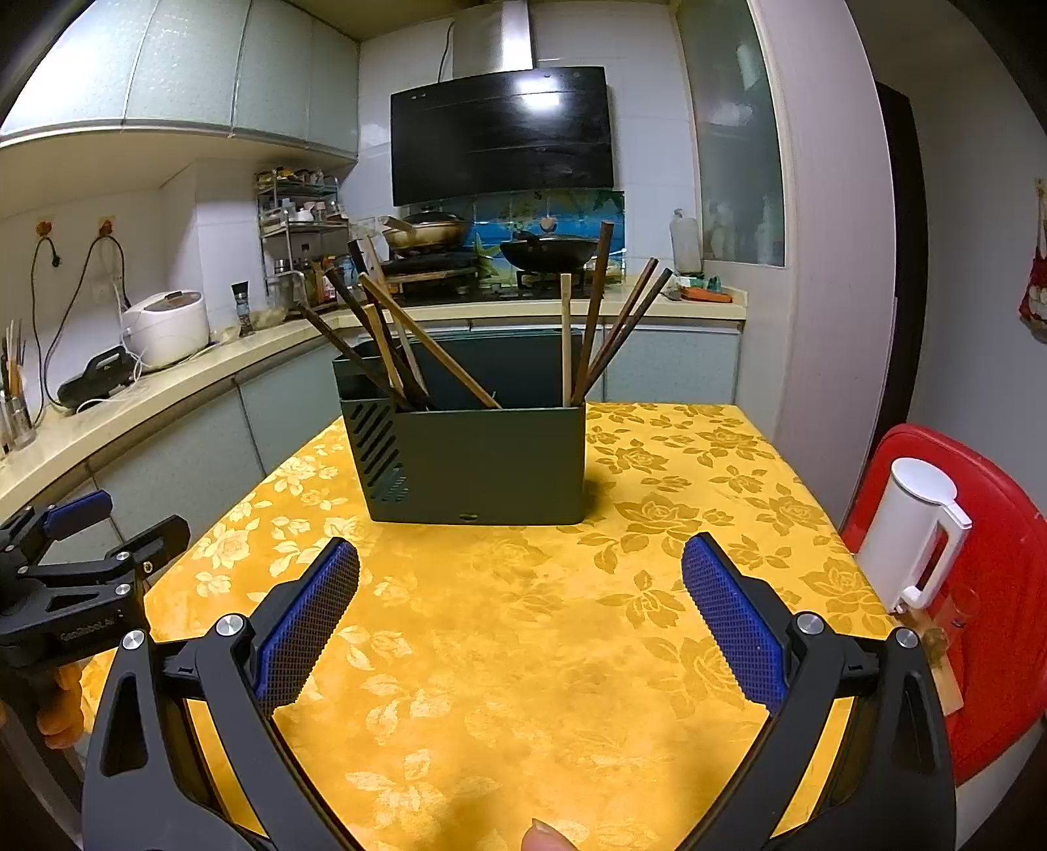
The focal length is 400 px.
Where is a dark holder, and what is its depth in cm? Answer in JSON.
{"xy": [459, 462], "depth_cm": 33.7}
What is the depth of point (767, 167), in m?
0.648
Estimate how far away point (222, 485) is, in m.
0.715
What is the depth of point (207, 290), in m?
0.948
